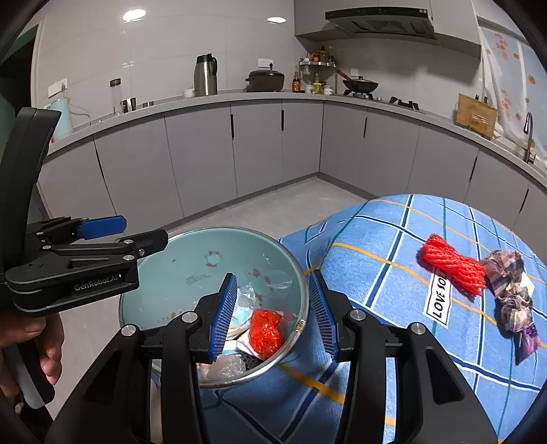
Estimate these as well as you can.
Q1. Hey, which is nearer the camera, pixel 370,121 or pixel 392,110?
a) pixel 392,110
b) pixel 370,121
A1. a)

Q2. Estimate depth: pixel 180,288. Roughly is fine.
A2. 1 ft.

Q3. Depth to pixel 197,188, please.
a) 2 ft
b) 7 ft
c) 4 ft
d) 1 ft
A3. c)

Q4. closest to cam between pixel 327,198 and pixel 228,300?
a) pixel 228,300
b) pixel 327,198
A4. a)

